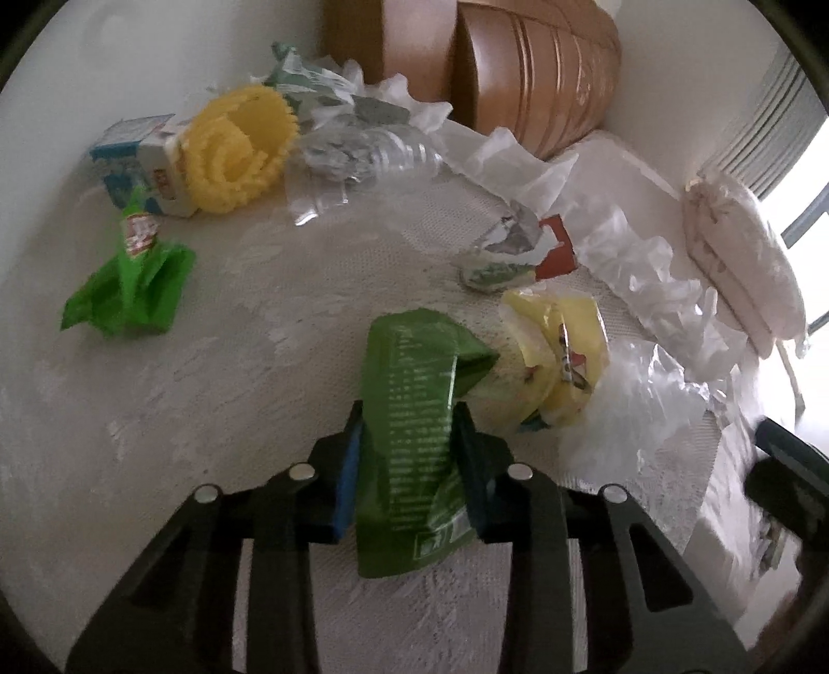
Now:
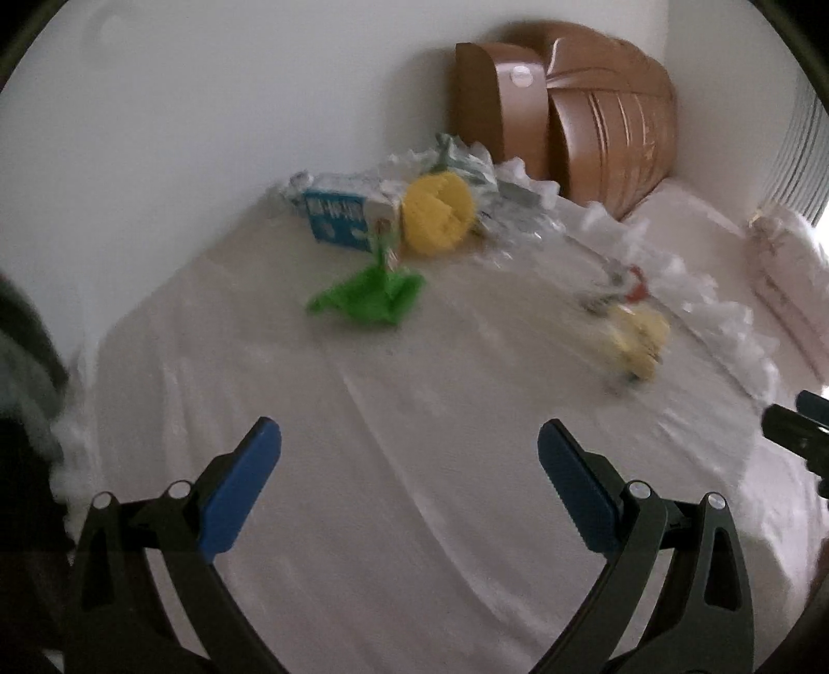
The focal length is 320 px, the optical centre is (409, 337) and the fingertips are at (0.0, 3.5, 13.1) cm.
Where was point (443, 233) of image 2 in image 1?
[238, 177]
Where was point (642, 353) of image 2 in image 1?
[557, 377]
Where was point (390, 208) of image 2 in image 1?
[163, 151]
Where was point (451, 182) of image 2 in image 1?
[259, 102]
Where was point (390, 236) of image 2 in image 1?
[171, 193]
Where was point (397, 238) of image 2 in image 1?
[182, 193]
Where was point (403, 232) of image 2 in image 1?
[185, 184]
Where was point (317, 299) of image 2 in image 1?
[67, 303]
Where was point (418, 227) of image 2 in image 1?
[196, 173]
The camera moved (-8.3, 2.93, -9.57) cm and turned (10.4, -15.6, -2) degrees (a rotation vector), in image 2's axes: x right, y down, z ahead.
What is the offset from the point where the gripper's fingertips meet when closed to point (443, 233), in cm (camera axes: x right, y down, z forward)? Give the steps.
Match in image 1: (238, 177)
Lens distortion: too large to triangulate
Estimated depth ≈ 27.8 cm
Right of the camera ≈ 3.1 cm
Down from the camera ≈ -9.4 cm
Offset = (right, down, depth) − fingertips = (3.1, -9.4, 27.8) − (0.0, 3.5, 13.1) = (3.1, -12.9, 14.7) cm
Would closing now pinch that exact spot? no
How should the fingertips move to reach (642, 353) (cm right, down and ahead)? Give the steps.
Match in image 1: (557, 377)
Lens distortion: large, but it mostly cancels out here
Corrected for the turn = (557, 377) rotated by (-10.4, 15.6, 2) degrees = (690, 461)
Parallax in y = 461 − 353 = 108 px
Pixels from centre = 461 − 337 = 124 px
Depth = (focal length × move down − pixels from centre × move ahead) / parallax = (320 × 2.93 − 124 × (-9.57)) / 108 = (937.6 − (-1186.68)) / 108 = 2124.28 / 108 = 19.7 cm
Right of the camera ≈ 17.9 cm
Down from the camera ≈ 1.3 cm
Offset = (right, down, depth) − fingertips = (17.9, 1.3, 19.7) − (0.0, 3.5, 13.1) = (17.9, -2.2, 6.6) cm
Would closing now pinch that exact spot? no
